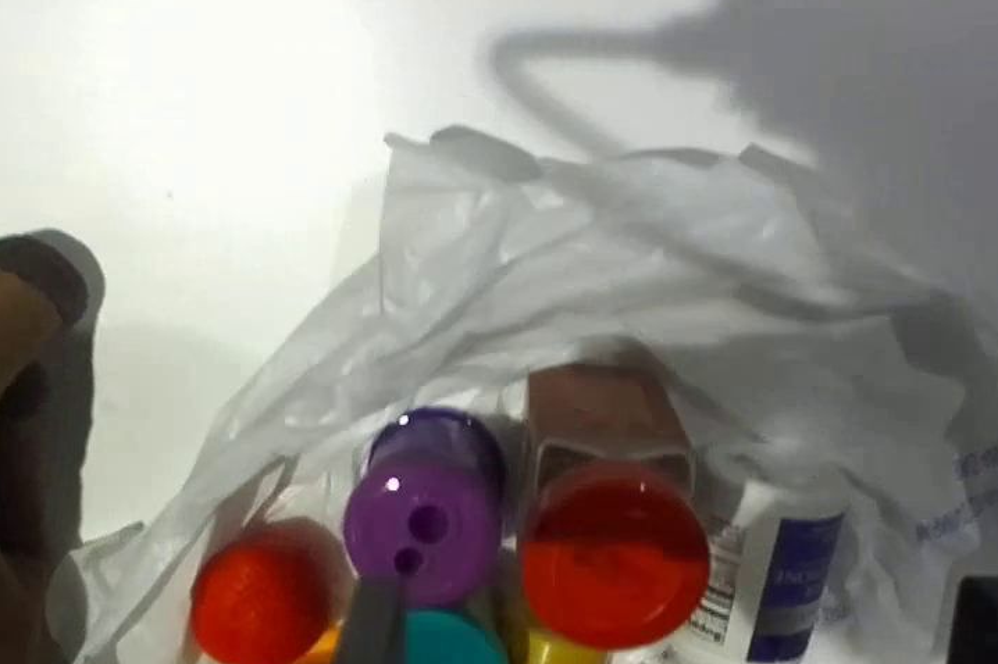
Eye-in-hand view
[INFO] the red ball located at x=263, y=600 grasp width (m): 0.05
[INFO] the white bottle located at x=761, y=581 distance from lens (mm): 301
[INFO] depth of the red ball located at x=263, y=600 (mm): 317
